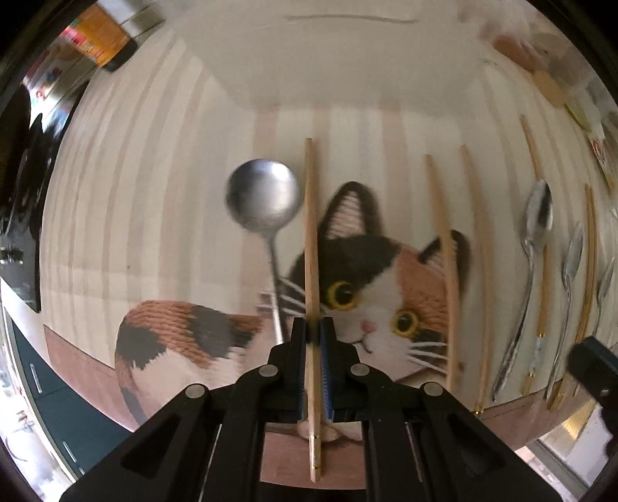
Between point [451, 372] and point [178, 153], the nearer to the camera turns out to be point [451, 372].
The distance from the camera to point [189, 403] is 0.053 metres.
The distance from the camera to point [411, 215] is 0.121 metres.
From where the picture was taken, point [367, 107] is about 0.124 metres away.
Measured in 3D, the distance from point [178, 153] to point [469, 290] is 0.209 metres.
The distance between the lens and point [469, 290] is 0.116 metres.
